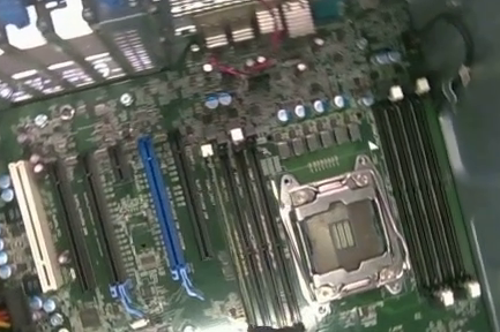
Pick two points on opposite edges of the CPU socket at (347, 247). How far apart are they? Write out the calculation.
Actual span ≈ 8.3 cm
Edges: (330, 179), (359, 291)
Apparent span = √((359 - 330)² + (291 - 179)²) = 116 px
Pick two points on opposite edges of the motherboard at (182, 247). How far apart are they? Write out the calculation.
Actual span ≈ 31.6 cm
Edges: (19, 287), (452, 183)
Apparent span = √((452 - 19)² + (287 - 183)²) = 445 px
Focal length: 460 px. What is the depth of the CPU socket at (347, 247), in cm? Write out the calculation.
Depth = focal length · actual span / apparent span = 460 · 8.3 / 116 = 32.9 cm
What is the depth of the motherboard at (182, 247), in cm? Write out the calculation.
Depth = focal length · actual span / apparent span = 460 · 31.6 / 445 = 32.7 cm
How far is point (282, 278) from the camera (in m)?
0.32
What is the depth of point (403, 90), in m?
0.32
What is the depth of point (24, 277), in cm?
30.6
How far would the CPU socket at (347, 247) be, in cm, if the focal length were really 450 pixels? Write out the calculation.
Depth = focal length · actual span / apparent span = 450 · 8.3 / 116 = 32.2 cm
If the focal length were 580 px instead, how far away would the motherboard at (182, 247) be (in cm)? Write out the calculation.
Depth = focal length · actual span / apparent span = 580 · 31.6 / 445 = 41.2 cm
